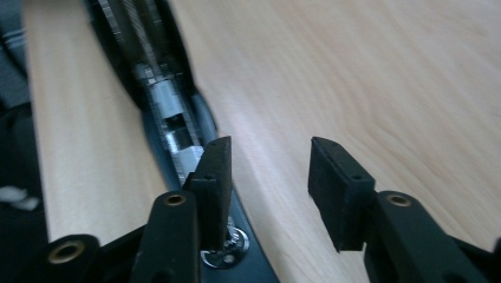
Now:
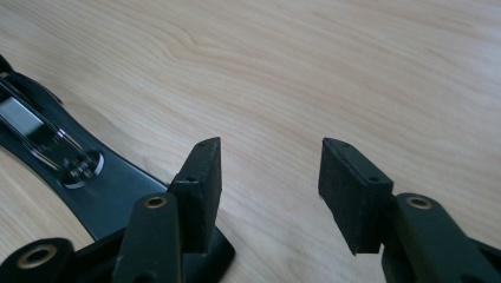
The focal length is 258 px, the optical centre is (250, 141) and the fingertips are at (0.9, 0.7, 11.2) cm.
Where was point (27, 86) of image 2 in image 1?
[199, 107]
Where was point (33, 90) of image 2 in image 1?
[203, 113]
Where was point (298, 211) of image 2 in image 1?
out of view
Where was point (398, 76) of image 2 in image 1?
out of view
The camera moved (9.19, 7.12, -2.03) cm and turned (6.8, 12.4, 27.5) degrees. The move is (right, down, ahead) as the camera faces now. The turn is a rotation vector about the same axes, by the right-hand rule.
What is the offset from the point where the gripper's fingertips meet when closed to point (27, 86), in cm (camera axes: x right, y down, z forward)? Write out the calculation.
Match in image 1: (199, 107)
Lens distortion: small
Corrected for the turn = (199, 107) rotated by (-6.8, -12.4, -27.5) degrees = (136, 178)
Parallax in x = 136 - 27 = 109 px
Pixels from centre = 136 - 250 = -114 px
Depth = (focal length * move right - pixels from centre * move ahead) / parallax = (258 * 9.19 - (-114) * (-2.03)) / 109 = (2371.02 - 231.42) / 109 = 2139.6 / 109 = 19.6 cm
Right of the camera ~ -17.1 cm
Down from the camera ~ -4.2 cm
From the fingertips = (right, down, depth) - fingertips = (-17.1, -4.2, 19.6) - (0.9, 0.7, 11.2) = (-18.0, -4.9, 8.4) cm
Between the fingers? no
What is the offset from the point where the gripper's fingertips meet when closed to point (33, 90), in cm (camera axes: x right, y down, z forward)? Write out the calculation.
Match in image 1: (203, 113)
Lens distortion: small
Corrected for the turn = (203, 113) rotated by (-6.8, -12.4, -27.5) degrees = (143, 182)
Parallax in x = 143 - 33 = 110 px
Pixels from centre = 143 - 250 = -107 px
Depth = (focal length * move right - pixels from centre * move ahead) / parallax = (258 * 9.19 - (-107) * (-2.03)) / 110 = (2371.02 - 217.21) / 110 = 2153.81 / 110 = 19.6 cm
Right of the camera ~ -16.7 cm
Down from the camera ~ -3.9 cm
From the fingertips = (right, down, depth) - fingertips = (-16.7, -3.9, 19.6) - (0.9, 0.7, 11.2) = (-17.6, -4.6, 8.4) cm
Between the fingers? no
